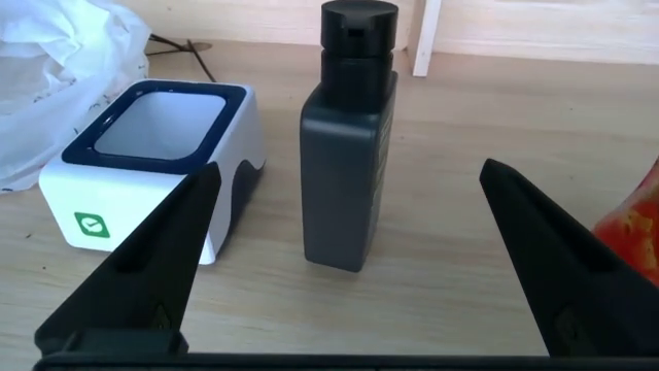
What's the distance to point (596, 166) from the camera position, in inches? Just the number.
11.6
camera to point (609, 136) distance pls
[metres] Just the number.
0.333
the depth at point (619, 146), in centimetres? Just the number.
31.8
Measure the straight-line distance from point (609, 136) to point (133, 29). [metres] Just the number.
0.507
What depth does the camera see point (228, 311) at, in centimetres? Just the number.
18.8
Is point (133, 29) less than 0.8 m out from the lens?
yes
